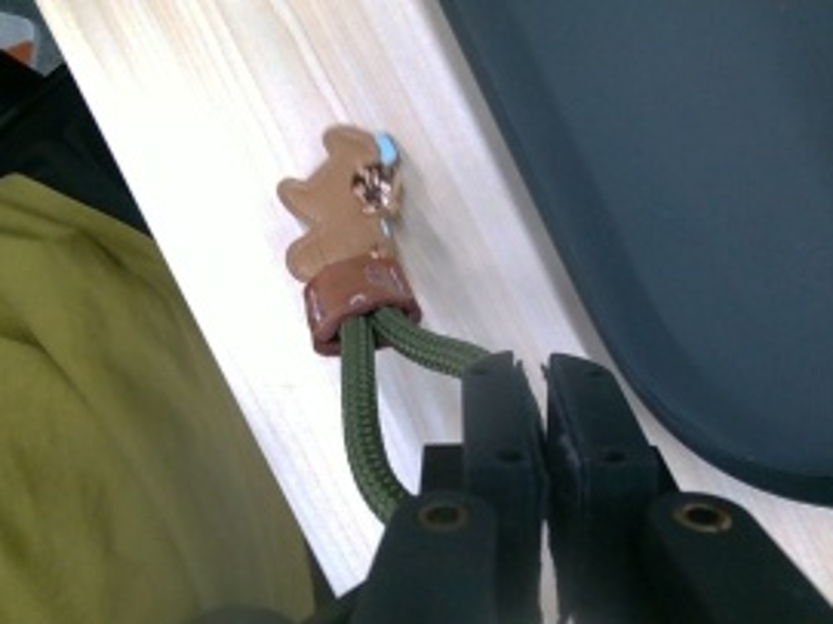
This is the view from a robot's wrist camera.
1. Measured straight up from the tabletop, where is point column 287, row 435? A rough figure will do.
about 0 cm
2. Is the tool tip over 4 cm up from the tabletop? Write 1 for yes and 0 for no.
1
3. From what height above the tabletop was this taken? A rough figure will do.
about 22 cm
